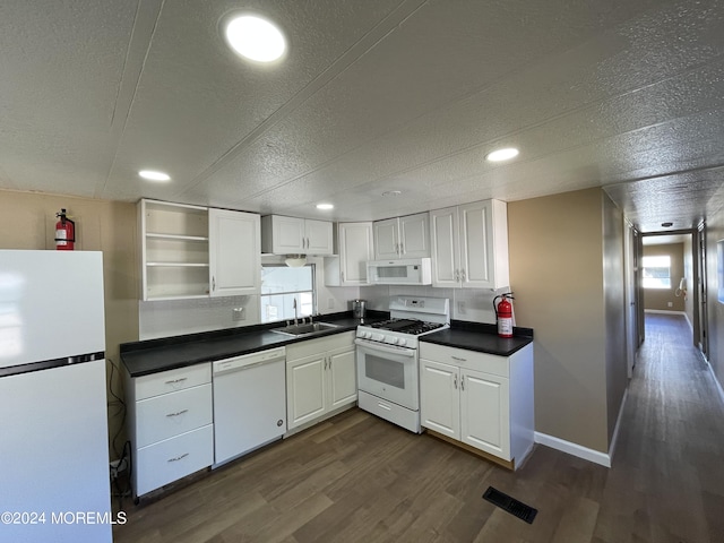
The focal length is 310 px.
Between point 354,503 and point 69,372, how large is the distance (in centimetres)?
194

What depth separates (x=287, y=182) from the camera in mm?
2148

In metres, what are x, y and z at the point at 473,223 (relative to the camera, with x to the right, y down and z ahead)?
(1.06, -0.46, 2.95)

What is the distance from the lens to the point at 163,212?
111 inches

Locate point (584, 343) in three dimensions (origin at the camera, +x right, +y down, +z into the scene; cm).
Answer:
(185, 60, 259)

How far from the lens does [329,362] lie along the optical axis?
3281 millimetres

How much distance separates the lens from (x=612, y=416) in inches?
107

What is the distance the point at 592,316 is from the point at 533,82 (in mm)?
2234

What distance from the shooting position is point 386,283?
3625 mm

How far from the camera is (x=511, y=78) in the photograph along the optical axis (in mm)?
1019

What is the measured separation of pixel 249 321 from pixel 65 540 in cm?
195

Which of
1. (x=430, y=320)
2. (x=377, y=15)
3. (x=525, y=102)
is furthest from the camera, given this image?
(x=430, y=320)

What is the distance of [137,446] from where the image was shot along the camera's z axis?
211cm

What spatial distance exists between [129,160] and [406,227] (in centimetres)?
258

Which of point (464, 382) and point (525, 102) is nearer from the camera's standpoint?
point (525, 102)

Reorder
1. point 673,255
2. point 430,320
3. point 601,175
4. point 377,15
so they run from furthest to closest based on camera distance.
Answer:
point 673,255 → point 430,320 → point 601,175 → point 377,15

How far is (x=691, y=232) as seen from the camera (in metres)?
5.25

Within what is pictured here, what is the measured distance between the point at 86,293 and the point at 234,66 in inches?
64.9

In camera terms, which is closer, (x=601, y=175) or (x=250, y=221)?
(x=601, y=175)

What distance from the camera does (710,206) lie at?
3.29 metres

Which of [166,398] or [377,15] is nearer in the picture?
[377,15]

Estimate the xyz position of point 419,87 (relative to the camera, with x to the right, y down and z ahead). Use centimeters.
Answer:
(19, -63, 106)

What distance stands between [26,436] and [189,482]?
3.84 feet
